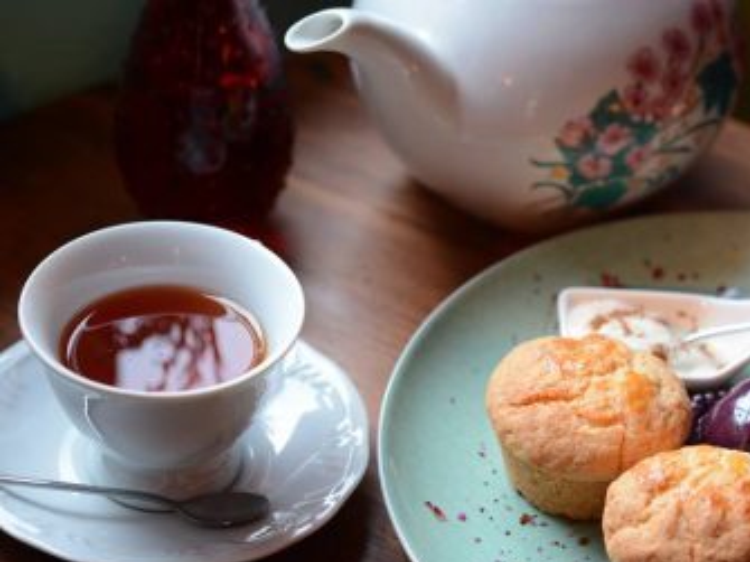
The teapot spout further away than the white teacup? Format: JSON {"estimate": true}
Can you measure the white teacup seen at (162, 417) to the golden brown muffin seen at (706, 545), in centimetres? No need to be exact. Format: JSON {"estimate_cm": 17}
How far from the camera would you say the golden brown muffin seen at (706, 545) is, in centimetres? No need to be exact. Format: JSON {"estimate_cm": 64}
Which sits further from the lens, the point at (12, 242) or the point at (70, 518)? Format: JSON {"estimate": "point at (12, 242)"}
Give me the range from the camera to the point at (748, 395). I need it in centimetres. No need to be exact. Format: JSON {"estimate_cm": 71}
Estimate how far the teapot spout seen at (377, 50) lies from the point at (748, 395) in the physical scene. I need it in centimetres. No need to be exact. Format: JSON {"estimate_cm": 18}
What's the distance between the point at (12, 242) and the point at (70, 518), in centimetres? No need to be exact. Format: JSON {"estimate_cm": 17}
